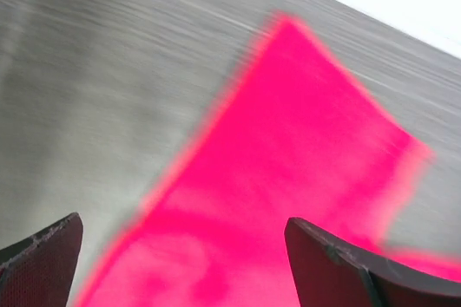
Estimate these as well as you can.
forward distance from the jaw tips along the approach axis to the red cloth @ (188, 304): 1.6 centimeters
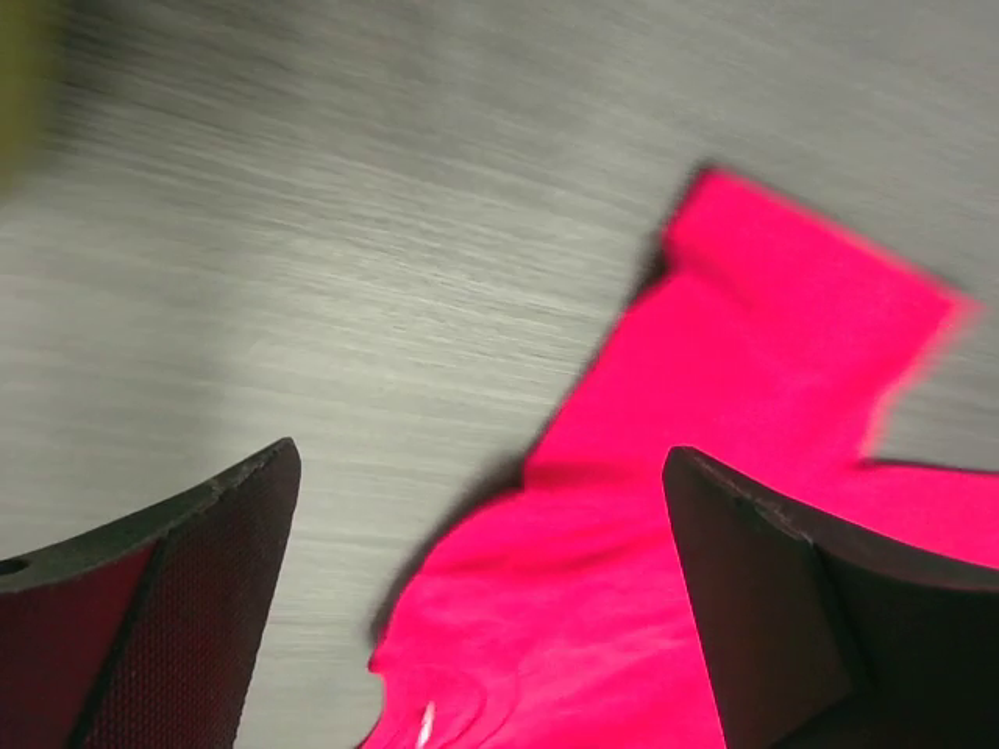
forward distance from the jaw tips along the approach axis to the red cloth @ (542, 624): 4.0 centimeters
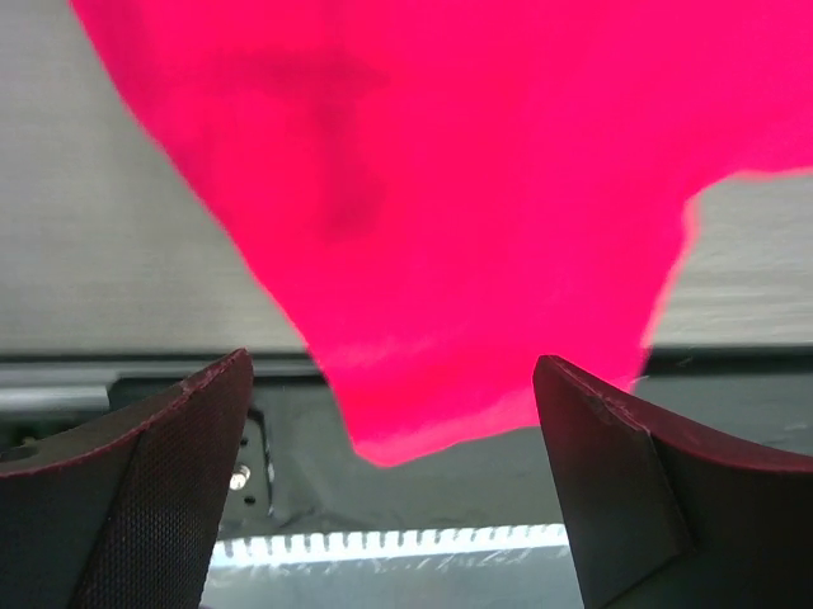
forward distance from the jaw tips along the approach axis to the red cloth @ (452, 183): 8.0 centimeters
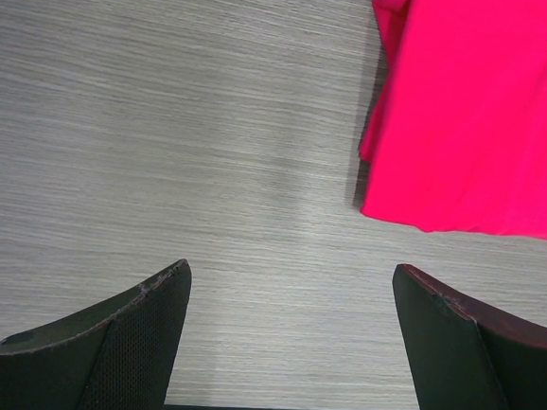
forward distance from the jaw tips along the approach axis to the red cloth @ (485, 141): 17.9 centimeters
